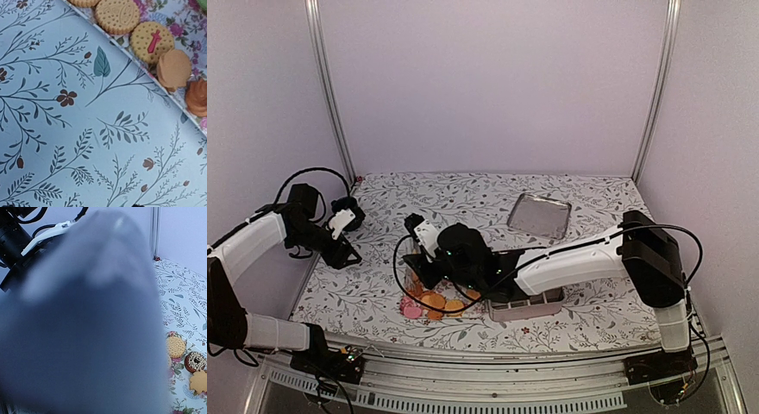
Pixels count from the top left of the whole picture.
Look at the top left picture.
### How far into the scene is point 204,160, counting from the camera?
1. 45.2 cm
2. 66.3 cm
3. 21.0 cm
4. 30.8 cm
3.

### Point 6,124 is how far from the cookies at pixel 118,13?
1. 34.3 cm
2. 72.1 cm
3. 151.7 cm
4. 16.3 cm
4.

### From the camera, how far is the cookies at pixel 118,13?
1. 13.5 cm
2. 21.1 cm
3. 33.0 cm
2.

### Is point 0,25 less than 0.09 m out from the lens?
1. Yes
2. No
2.

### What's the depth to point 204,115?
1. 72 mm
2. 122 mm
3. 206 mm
3.

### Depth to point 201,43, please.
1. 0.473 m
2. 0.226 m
2.

